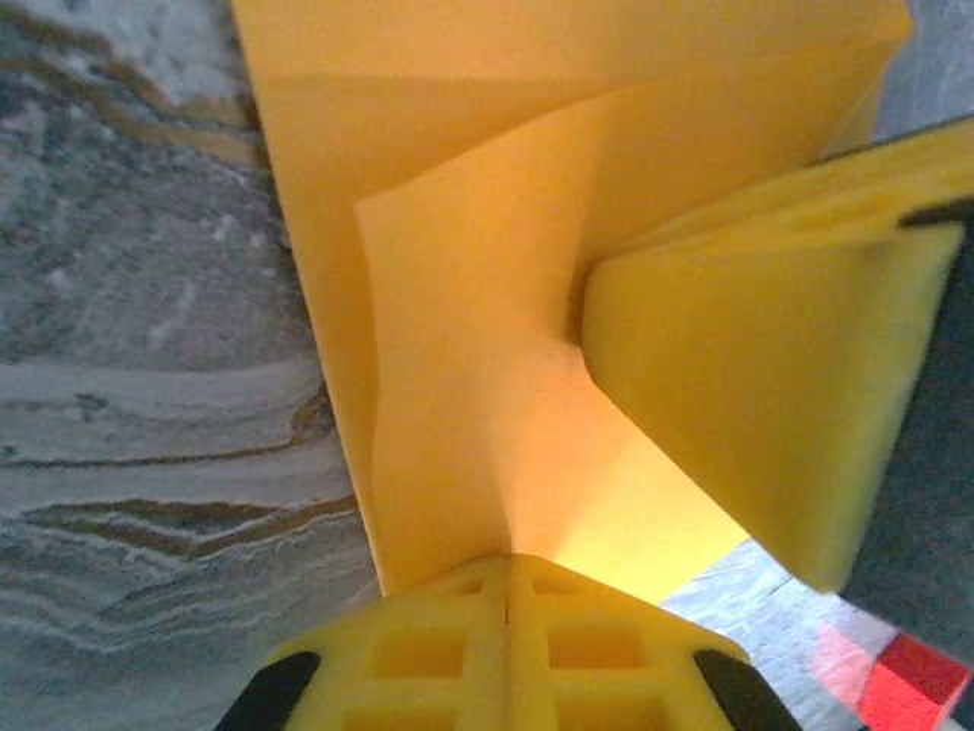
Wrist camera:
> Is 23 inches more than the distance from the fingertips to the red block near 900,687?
Yes
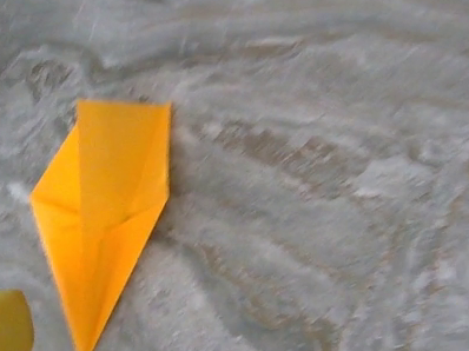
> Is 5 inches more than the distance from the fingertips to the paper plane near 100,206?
No
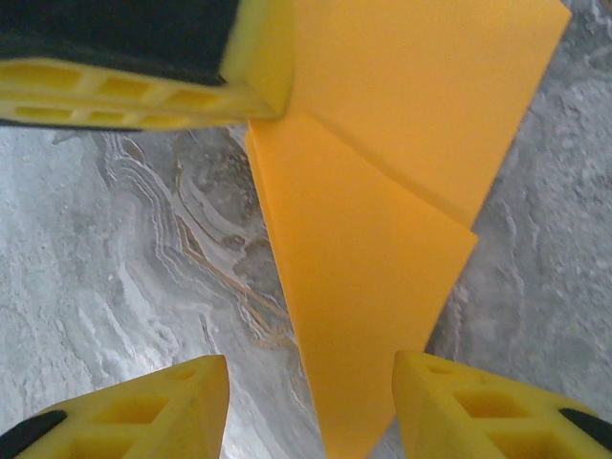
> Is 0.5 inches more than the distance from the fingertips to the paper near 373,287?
No
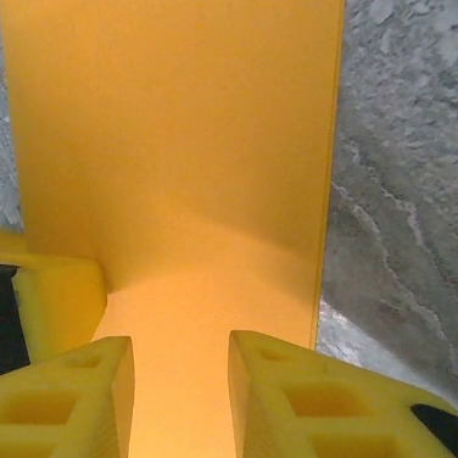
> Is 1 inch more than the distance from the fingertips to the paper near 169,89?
No
